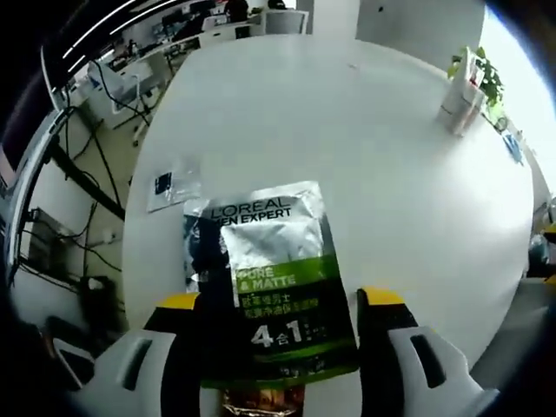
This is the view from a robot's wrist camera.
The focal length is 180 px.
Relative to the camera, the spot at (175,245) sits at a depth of 13.4 cm.
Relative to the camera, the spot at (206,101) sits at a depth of 23.8 cm.
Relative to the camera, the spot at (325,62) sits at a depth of 32.4 cm.
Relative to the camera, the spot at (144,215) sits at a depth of 14.7 cm.
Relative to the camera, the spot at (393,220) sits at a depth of 14.1 cm.
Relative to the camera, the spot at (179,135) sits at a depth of 20.0 cm.
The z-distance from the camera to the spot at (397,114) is 22.1 cm.
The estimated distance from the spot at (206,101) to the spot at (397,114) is 30.4 cm.
